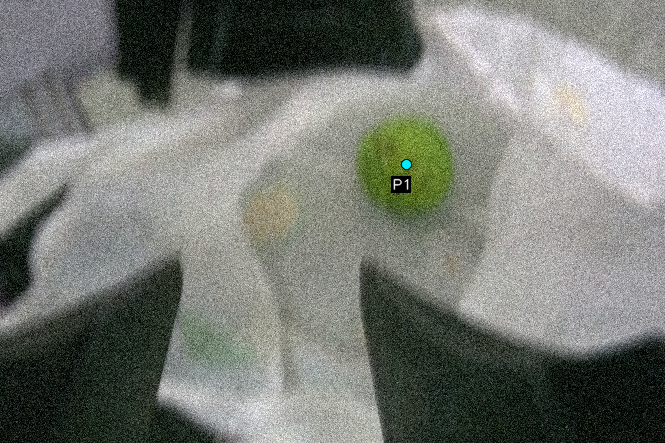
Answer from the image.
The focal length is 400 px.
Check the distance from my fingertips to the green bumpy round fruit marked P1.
About 17.1cm.

